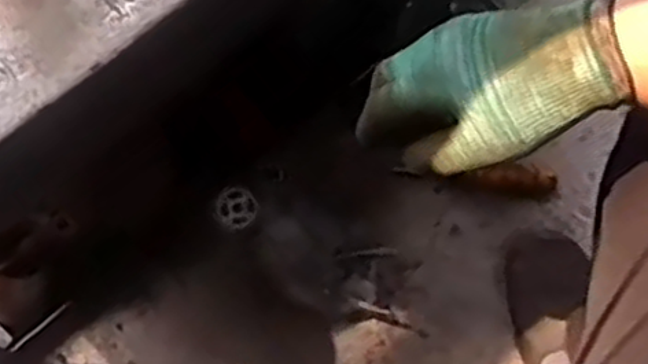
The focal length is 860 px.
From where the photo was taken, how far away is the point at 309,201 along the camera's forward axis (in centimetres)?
96.4

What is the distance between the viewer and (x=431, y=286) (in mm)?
947

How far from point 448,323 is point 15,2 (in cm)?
57.2

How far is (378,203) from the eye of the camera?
991 millimetres

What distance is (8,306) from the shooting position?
33.94 inches

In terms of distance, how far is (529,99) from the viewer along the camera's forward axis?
18.94 inches

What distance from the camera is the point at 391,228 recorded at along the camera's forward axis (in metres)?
0.987

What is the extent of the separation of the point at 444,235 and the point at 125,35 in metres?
0.539

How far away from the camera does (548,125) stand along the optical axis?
0.487 m

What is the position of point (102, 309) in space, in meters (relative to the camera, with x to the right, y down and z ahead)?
(-0.236, 0.135, 0.915)

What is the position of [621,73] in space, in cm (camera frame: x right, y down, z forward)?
(15.2, -5.8, 46.7)

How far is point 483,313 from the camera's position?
0.931 meters

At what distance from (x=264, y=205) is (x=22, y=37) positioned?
43.5 centimetres

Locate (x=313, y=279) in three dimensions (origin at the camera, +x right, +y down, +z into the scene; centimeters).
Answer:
(-1.3, 9.7, 89.8)

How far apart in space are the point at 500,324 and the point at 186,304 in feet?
1.061

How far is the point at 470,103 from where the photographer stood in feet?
1.609
